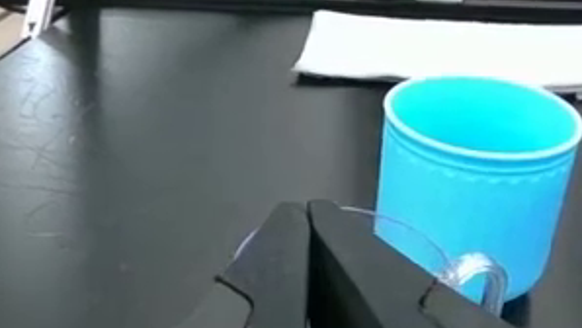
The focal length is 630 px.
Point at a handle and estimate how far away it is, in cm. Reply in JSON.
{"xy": [475, 264], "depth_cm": 22.0}
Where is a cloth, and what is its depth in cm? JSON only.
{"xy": [362, 47], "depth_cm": 60.3}
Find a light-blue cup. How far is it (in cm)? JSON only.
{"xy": [483, 133], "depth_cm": 32.6}
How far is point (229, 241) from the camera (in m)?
0.359
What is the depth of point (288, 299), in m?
0.069
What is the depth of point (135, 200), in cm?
39.7
